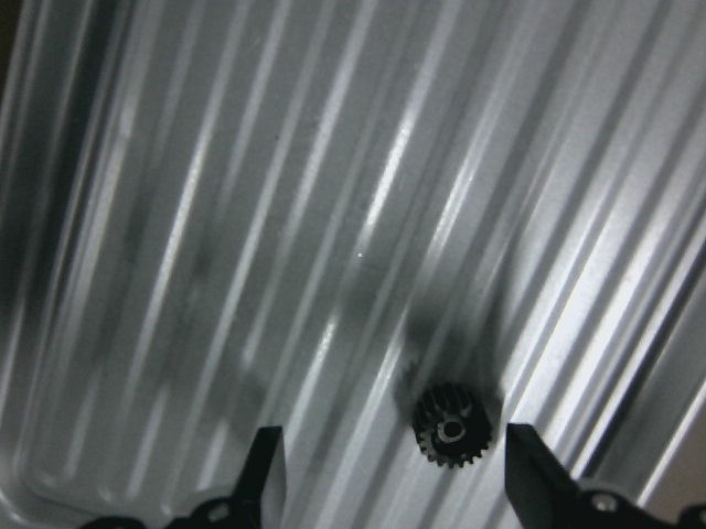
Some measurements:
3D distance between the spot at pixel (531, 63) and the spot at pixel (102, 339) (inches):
6
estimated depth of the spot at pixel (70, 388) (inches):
6
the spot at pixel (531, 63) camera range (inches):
5
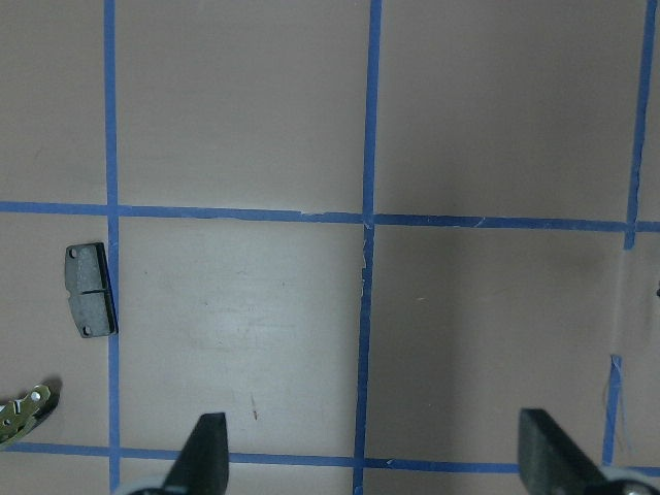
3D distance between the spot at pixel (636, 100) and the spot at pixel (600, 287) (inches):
7
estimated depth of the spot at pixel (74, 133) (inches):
17
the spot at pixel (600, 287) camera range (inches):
18
